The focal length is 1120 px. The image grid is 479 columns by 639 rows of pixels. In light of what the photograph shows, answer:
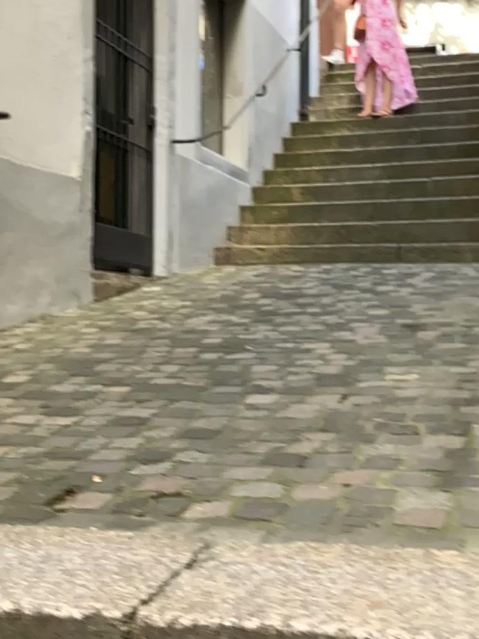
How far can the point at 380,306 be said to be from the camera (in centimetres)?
462

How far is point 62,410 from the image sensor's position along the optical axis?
2.92 metres

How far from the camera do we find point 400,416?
267 centimetres

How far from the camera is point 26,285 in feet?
15.4

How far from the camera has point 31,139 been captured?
470cm

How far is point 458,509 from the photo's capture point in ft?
6.27

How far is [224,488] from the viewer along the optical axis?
83.8 inches

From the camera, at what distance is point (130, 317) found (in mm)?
4641

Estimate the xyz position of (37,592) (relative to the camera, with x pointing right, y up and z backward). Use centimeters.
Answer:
(-28, -38, -160)

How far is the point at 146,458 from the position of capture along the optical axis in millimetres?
2392

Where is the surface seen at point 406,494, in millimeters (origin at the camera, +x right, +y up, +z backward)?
(300, -313, -2025)
